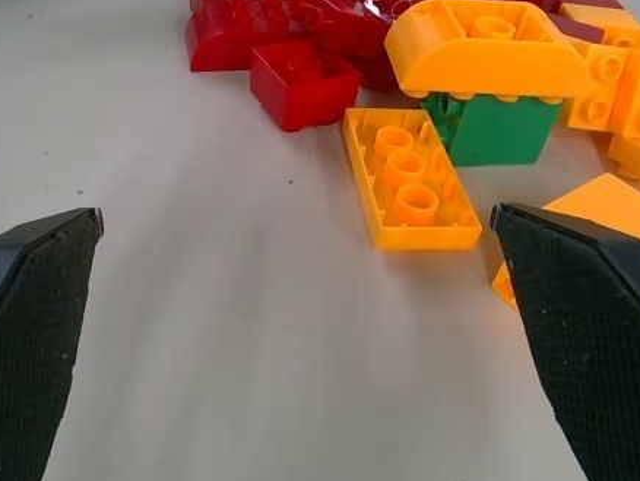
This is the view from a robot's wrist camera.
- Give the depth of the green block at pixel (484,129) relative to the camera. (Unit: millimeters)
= 201
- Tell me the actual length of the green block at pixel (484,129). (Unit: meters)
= 0.042
